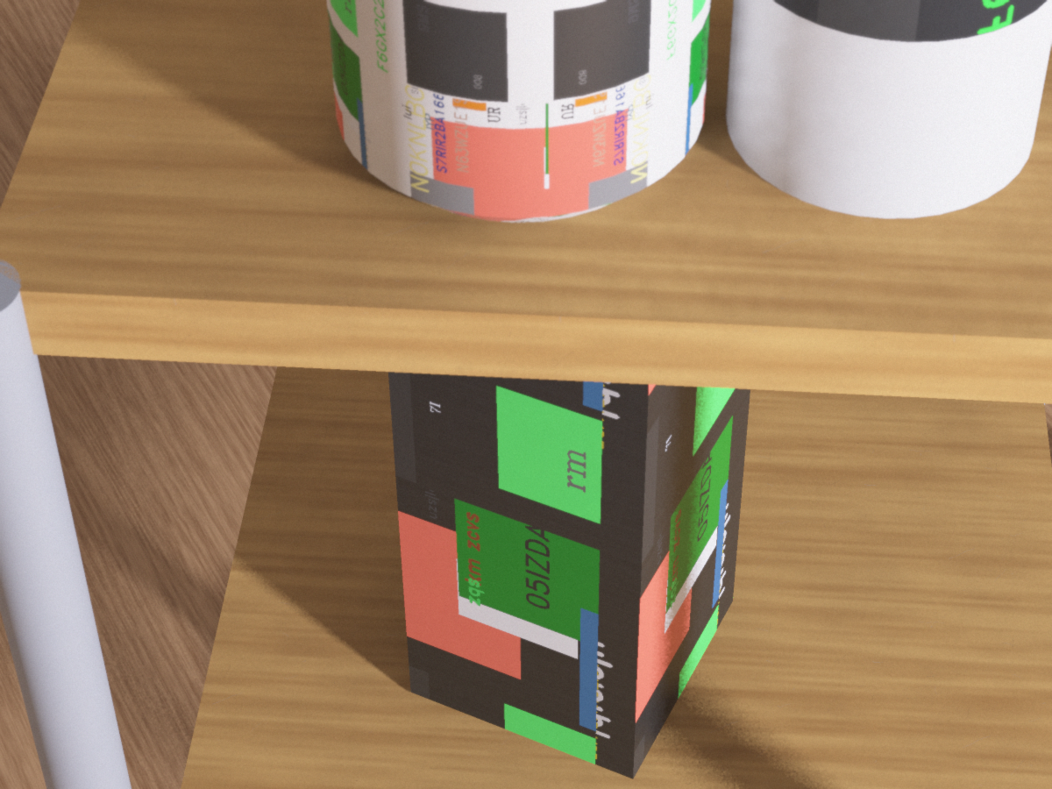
Depth reading at the spot at <522, 71>?
Answer:
39.5 cm
Distance of the spot at <71, 492> from the lens?
Answer:
104.9 cm
Looking at this photo, would you say the spot at <778, 783> is nearer to the camera than the spot at <196, 678>? Yes or no?
Answer:
yes
is the spot at <115, 753> further away than 20 cm from cam
Yes or no?
Answer:
yes
